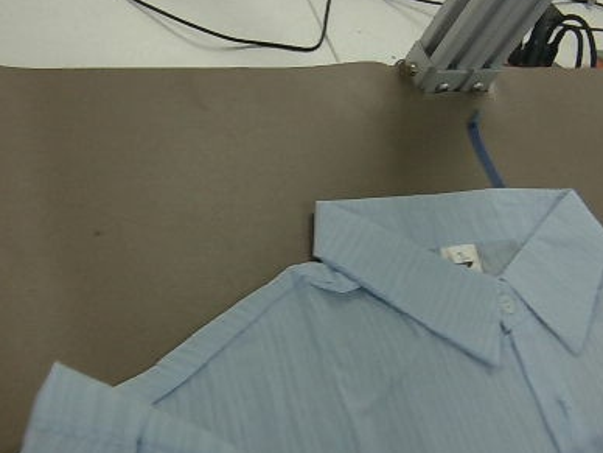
> Range to the point at <305, 363>? I need it in cm.
Roughly 37.0 centimeters
> The point at <543, 240> or the point at <167, 0>: which one is farther away from the camera?
The point at <167, 0>
> Let me know the depth of the point at <81, 7>. I need it in cm.
Roughly 60.6 centimeters
> How far into the scene is the point at <456, 117>, counting from the camera? I need it in cm.
Roughly 52.7 centimeters
> Need depth of the point at <286, 344> from the camera. I need it in cm.
Roughly 37.1 centimeters
> Between the point at <286, 344> and the point at <305, 363>, how far is it? I need it in cm.
Roughly 1.3 centimeters
> I need the actual distance from the point at <456, 117> to the point at <543, 240>, not the on-screen one. I need it in cm.
Roughly 10.9 centimeters
> Is the point at <456, 103> more distant from the camera than 100 centimeters?
Nope
